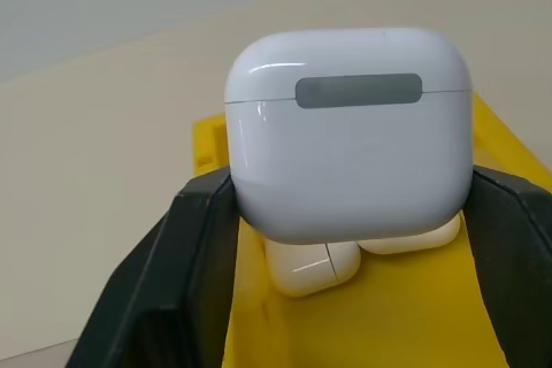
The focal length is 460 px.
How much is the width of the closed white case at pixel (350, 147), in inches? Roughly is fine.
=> About 2 inches across.
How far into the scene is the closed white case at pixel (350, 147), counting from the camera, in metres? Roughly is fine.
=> 0.09 metres from the camera.
